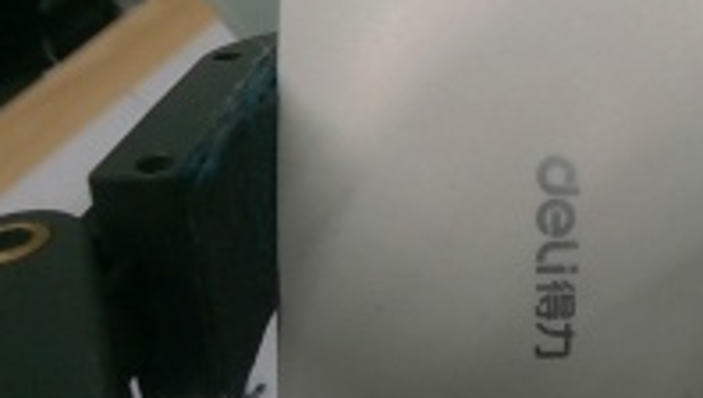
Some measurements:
**Question:** So how far away from us is the point at (608, 350) in this picture? Roughly is fine.
**Answer:** That's 9 centimetres.

**Question:** Could you check which is nearer to the camera, the point at (331, 211) or the point at (62, 40)?
**Answer:** The point at (331, 211) is closer to the camera.

**Question:** I need to know if the point at (701, 200) is closer than 6 centimetres to the camera. True or false?
**Answer:** False

**Question:** camera to the point at (509, 136) distance pls
Roughly is fine.
**Answer:** 9 centimetres, roughly.

**Question:** Estimate the distance between the camera and the point at (83, 129). Roughly is fine.
**Answer:** Its depth is about 39 centimetres.

